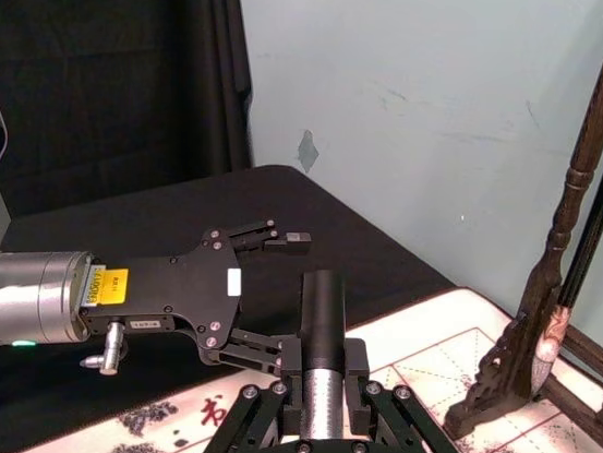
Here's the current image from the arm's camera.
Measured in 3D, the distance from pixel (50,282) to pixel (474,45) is 38.6 cm.
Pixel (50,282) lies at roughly 25.4 cm from the camera.
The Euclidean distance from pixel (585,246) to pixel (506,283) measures 20.8 cm.
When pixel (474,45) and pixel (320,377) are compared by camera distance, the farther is pixel (474,45).
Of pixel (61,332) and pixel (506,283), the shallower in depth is pixel (61,332).
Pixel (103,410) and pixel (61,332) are 12.7 cm apart.
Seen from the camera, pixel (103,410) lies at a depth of 34.9 cm.
